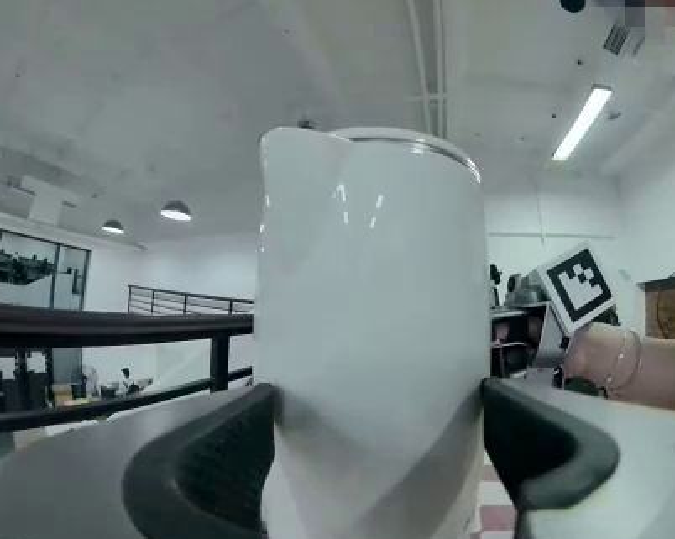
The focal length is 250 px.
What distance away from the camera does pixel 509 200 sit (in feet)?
10.113

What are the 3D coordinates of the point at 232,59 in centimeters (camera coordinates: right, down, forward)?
(-122.1, -225.6, 223.3)

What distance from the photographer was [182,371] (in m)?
2.195

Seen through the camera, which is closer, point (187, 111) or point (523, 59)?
point (523, 59)

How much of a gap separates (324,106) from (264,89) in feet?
2.565

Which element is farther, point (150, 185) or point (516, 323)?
point (150, 185)

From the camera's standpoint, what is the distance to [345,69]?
231.5 cm

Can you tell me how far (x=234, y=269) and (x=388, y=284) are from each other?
208.11 inches

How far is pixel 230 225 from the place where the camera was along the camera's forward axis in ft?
15.765

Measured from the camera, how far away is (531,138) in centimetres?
264.7

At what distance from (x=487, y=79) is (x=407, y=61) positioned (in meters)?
0.889

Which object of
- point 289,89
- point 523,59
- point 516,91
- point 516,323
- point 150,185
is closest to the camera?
point 516,323

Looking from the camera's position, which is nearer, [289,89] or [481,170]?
[289,89]

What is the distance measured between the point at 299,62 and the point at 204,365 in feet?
10.585

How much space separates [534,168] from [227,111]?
4570 millimetres

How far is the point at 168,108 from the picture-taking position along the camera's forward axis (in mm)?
2960

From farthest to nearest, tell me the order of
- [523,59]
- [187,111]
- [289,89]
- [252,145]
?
1. [252,145]
2. [187,111]
3. [289,89]
4. [523,59]

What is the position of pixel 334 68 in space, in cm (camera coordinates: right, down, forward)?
(-9.2, -217.1, 231.1)

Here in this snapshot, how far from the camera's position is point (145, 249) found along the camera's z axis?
245.38 inches

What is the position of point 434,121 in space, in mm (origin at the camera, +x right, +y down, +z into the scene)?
(1192, -1912, 2800)

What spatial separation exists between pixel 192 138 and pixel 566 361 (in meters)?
4.898

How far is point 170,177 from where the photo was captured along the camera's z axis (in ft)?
15.647

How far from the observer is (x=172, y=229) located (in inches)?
218.75
